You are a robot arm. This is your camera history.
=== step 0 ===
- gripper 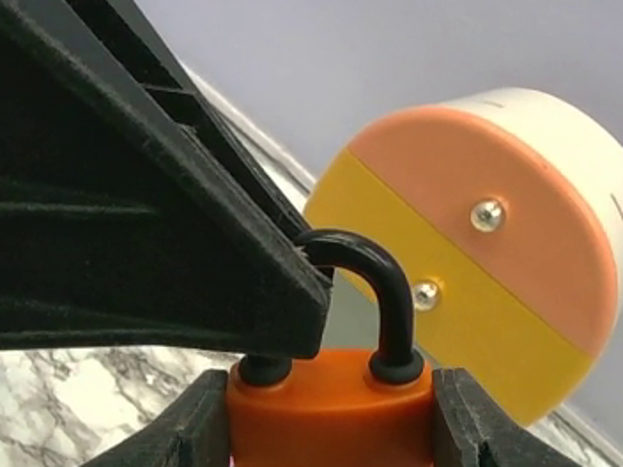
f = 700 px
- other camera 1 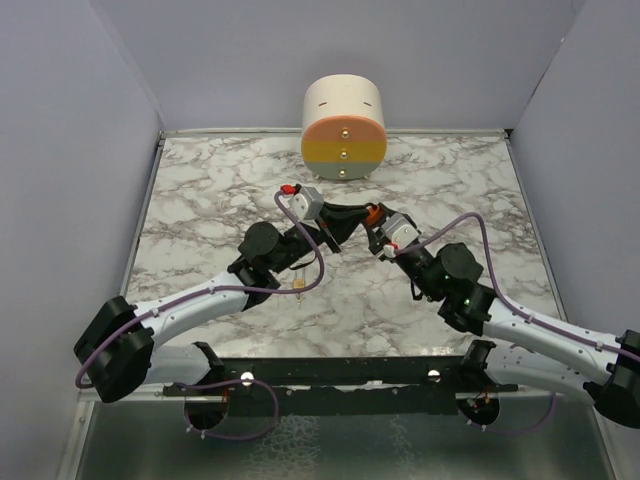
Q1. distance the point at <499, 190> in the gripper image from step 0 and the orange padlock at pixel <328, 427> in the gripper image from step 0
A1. 12.9 inches

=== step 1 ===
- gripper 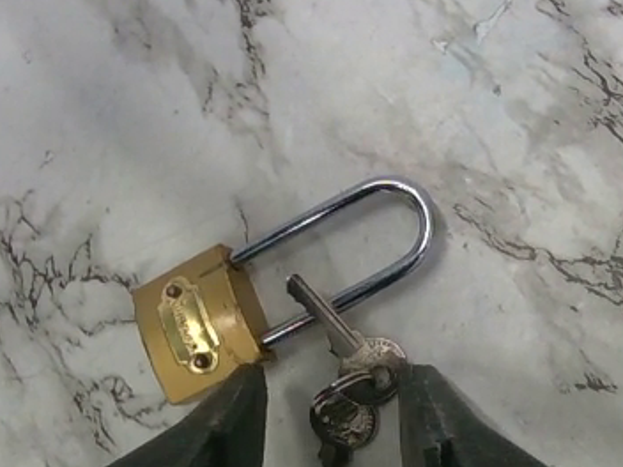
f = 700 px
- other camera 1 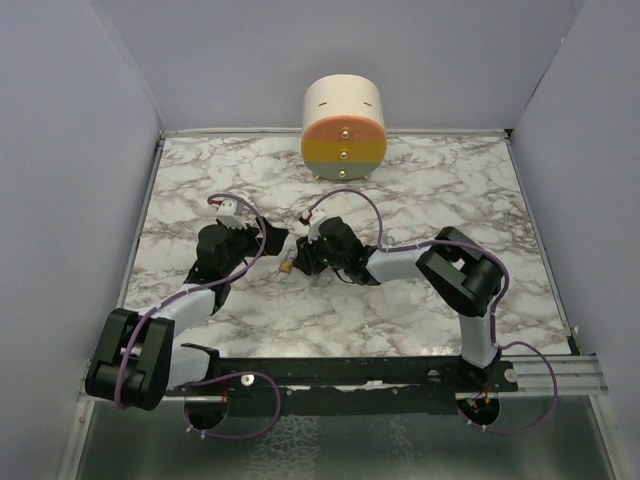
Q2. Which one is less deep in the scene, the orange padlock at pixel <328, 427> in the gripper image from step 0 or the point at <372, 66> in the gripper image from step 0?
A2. The orange padlock at pixel <328, 427> in the gripper image from step 0

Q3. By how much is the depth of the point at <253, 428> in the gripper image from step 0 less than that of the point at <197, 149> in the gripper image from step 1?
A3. 1.9 inches

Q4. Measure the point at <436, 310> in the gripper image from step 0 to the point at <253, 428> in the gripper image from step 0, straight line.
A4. 14.0 inches

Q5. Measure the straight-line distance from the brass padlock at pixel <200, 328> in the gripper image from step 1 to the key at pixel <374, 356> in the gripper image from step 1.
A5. 1.6 inches

